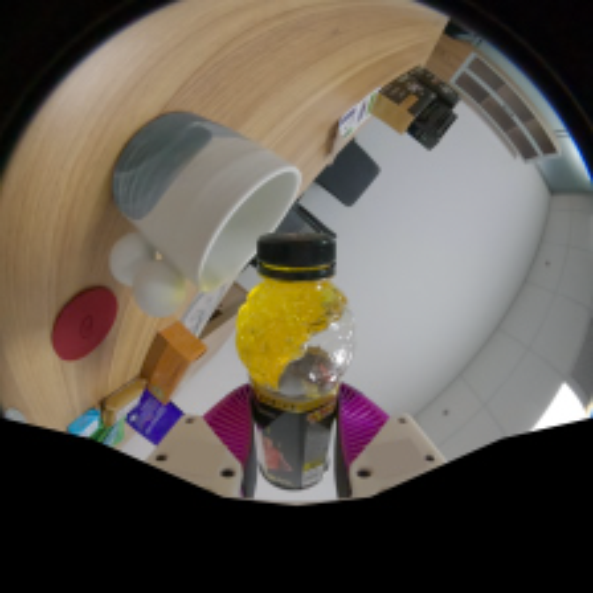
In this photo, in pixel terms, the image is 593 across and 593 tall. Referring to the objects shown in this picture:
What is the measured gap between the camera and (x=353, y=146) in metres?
1.15

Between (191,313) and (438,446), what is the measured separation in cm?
205.6

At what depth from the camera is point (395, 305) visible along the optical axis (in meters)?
1.65

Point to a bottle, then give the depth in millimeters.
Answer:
(295,345), 91 millimeters

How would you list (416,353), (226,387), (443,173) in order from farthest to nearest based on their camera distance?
(416,353) → (443,173) → (226,387)

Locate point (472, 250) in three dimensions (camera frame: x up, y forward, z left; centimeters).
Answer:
(37.4, 147.8, -144.9)

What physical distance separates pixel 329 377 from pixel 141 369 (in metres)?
0.41

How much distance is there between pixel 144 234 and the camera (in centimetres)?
9.9

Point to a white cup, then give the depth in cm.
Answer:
[213,186], 8.2 cm

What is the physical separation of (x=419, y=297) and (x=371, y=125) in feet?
4.59

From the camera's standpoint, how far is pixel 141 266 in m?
0.10

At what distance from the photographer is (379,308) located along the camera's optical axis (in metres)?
1.66

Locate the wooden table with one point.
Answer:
(160, 93)

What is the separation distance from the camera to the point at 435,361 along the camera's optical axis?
1.72 meters

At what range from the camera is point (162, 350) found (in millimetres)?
333

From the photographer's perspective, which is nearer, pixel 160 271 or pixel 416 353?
pixel 160 271

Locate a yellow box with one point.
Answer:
(411, 107)

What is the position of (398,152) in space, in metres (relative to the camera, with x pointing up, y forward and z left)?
(1.086, 1.382, -0.763)

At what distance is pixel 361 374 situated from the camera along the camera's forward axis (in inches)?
70.79

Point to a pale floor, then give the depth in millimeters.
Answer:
[464,239], 1469 millimeters

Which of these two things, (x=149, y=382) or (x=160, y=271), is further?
(x=149, y=382)

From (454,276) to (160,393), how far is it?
1.96m
